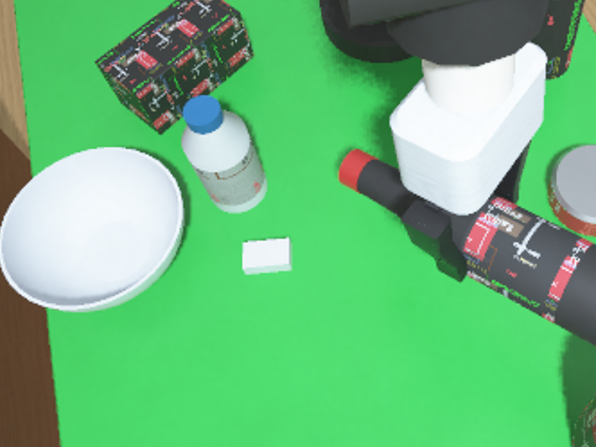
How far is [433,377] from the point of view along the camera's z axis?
63.2cm

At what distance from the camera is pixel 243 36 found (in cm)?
77.8

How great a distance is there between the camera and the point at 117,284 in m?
0.715

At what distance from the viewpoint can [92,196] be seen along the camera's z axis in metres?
0.743

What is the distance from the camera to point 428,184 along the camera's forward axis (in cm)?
40.4

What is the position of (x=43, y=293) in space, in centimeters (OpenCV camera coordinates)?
(-20.7, 5.6, 69.0)

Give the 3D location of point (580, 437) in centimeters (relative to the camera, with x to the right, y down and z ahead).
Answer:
(21.1, 16.1, 54.6)

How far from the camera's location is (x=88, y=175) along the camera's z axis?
0.733 metres

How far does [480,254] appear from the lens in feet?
1.596

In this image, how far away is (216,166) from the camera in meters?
0.654

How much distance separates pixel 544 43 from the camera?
0.687 m

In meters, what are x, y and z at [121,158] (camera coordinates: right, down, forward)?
(-0.156, -0.061, 0.720)
